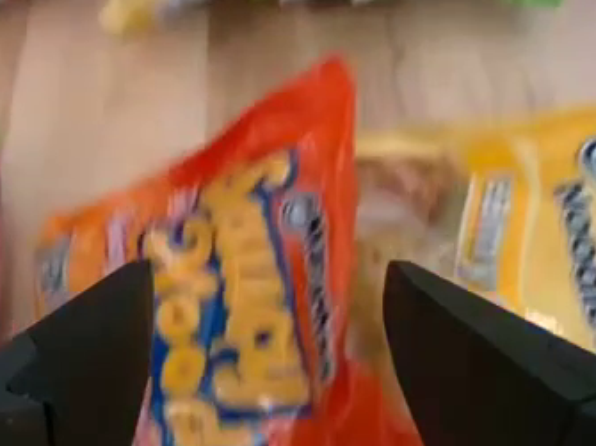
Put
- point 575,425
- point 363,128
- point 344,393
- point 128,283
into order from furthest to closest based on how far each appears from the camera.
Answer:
point 363,128, point 344,393, point 128,283, point 575,425

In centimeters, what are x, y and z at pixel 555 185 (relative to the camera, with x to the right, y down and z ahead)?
(7.0, -1.1, 16.8)

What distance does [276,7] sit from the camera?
9.70 inches

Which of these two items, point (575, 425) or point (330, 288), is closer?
point (575, 425)

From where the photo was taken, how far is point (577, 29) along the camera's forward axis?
9.15 inches

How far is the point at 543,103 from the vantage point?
221mm

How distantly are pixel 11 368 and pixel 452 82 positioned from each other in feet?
0.660

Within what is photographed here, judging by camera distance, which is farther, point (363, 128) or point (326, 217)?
point (363, 128)

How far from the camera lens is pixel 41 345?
68 mm

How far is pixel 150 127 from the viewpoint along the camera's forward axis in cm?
22.6

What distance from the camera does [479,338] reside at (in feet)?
0.257

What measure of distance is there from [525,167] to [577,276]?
33 mm

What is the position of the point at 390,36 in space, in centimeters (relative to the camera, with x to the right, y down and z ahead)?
(3.7, -7.6, 23.7)

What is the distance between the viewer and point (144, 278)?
0.095m

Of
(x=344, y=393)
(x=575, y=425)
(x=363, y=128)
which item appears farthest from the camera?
(x=363, y=128)

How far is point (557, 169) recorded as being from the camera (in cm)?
17.0

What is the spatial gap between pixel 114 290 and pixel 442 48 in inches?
7.35

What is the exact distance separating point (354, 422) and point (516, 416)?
0.077 meters

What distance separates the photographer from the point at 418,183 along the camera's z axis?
0.567 feet

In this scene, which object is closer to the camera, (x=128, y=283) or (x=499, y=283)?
(x=128, y=283)

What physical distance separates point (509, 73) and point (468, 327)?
0.172 m

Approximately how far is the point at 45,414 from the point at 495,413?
53 mm

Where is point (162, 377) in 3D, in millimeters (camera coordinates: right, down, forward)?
(-36, 40, 149)
